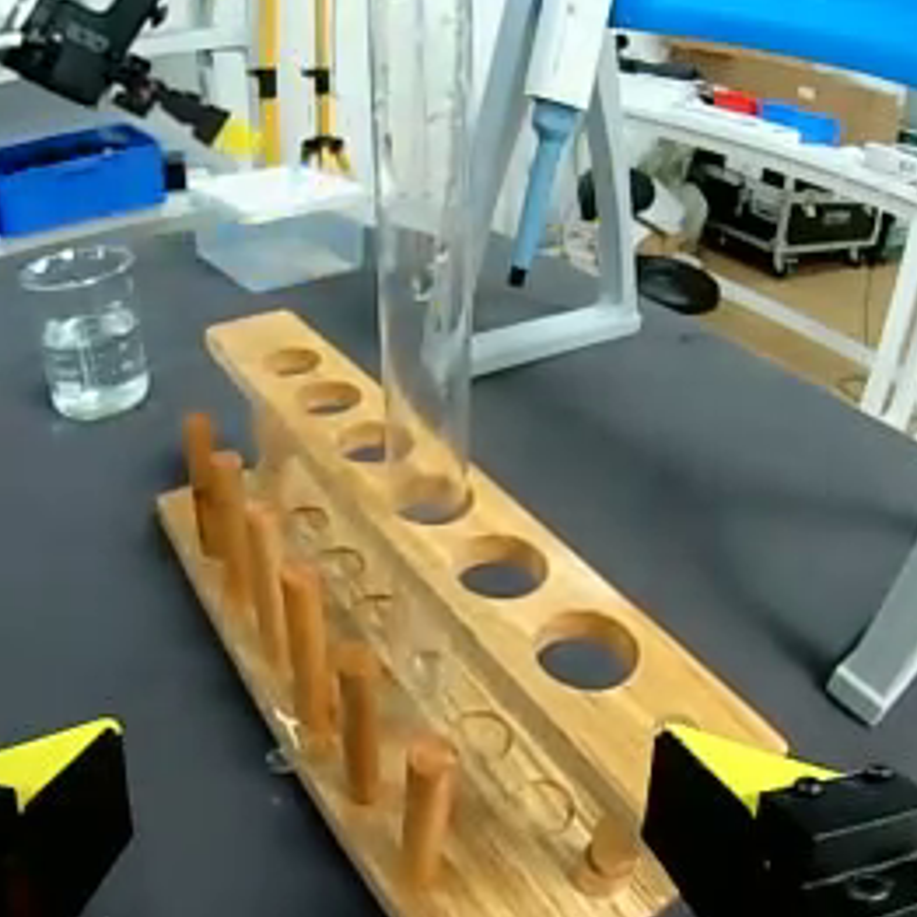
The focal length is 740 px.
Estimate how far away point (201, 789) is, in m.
0.21
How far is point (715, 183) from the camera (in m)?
2.90
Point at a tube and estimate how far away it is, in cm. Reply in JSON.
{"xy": [421, 8], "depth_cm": 11.4}
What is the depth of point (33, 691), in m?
0.23
